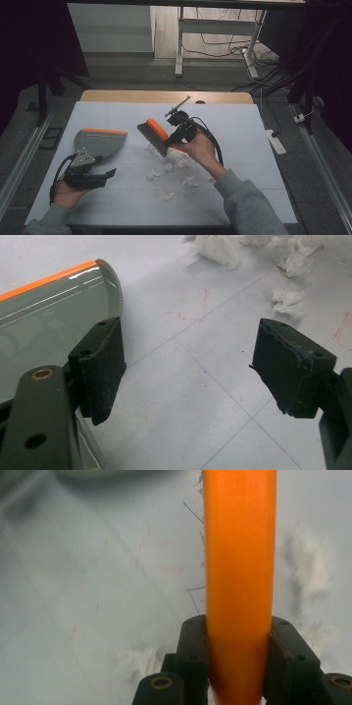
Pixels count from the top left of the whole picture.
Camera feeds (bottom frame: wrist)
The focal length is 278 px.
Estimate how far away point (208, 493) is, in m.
0.082
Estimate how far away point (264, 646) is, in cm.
9.1
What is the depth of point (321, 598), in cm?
19.3
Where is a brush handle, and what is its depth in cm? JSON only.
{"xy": [240, 547], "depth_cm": 8.2}
